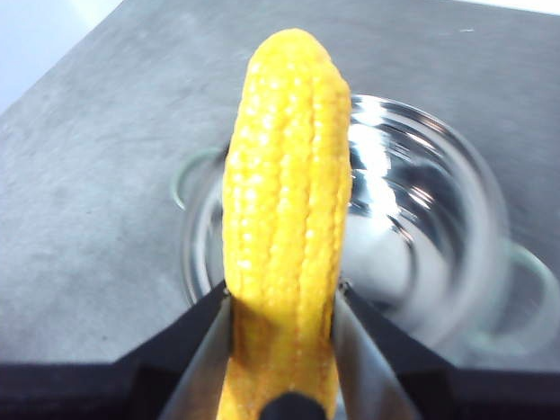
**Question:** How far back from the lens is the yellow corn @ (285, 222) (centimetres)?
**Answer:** 10.8

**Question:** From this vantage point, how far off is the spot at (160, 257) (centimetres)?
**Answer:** 48.5

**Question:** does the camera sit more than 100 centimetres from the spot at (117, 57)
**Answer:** No.

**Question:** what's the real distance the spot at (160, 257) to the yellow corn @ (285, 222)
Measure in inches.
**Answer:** 16.0

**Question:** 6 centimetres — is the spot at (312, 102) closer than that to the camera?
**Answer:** No.

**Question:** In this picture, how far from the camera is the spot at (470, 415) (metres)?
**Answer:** 0.054

